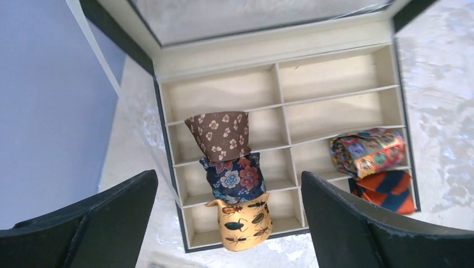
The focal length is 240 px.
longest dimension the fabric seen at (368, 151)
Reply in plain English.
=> 0.098 m or so.
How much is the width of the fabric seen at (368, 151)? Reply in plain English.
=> I'd put it at 0.055 m.
